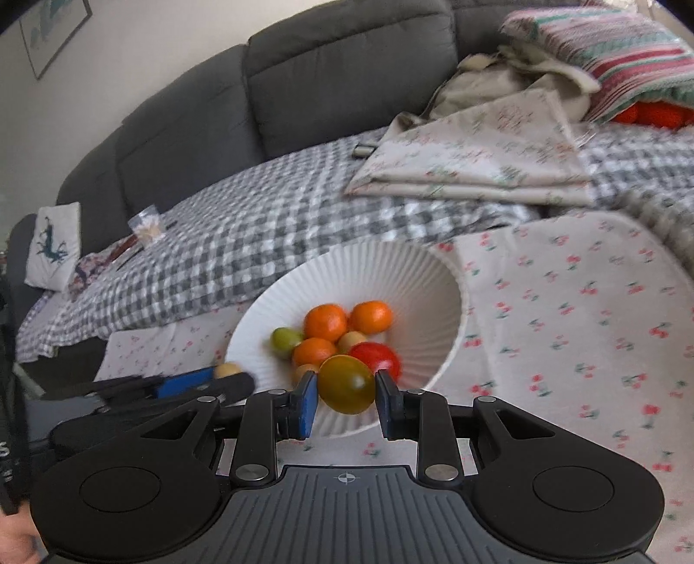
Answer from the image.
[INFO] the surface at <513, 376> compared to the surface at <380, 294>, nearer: The surface at <513, 376>
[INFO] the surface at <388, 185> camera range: 14.5 in
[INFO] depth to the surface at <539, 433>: 2.6 in
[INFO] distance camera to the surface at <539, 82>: 13.3 in
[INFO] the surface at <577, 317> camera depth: 8.3 in
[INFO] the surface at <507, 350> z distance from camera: 8.9 in
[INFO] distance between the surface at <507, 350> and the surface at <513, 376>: 0.9 in
